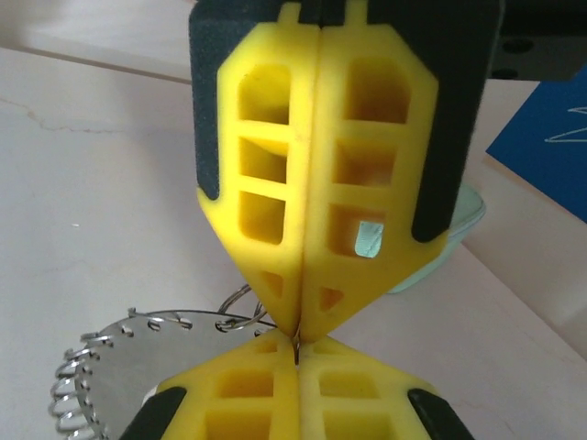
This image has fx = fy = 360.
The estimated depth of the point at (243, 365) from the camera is 73mm.
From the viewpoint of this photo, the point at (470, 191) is 507mm away.
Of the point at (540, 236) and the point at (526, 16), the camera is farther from the point at (540, 236).
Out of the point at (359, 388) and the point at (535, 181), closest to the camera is the point at (359, 388).
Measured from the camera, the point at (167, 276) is 302mm away.
